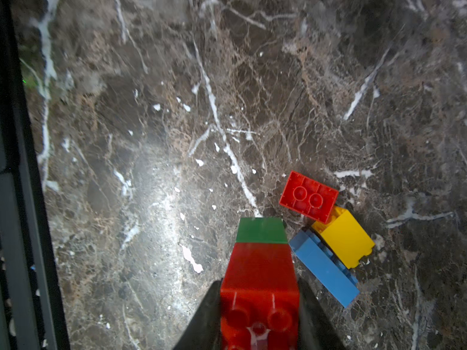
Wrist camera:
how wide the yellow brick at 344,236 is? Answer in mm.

42mm

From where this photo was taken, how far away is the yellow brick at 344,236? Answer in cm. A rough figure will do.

18cm

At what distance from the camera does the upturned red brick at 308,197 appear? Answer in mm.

190mm

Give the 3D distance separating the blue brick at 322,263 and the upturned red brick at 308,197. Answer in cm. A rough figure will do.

5cm

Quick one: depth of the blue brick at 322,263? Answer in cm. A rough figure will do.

18cm

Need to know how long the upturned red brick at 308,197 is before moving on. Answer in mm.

48mm

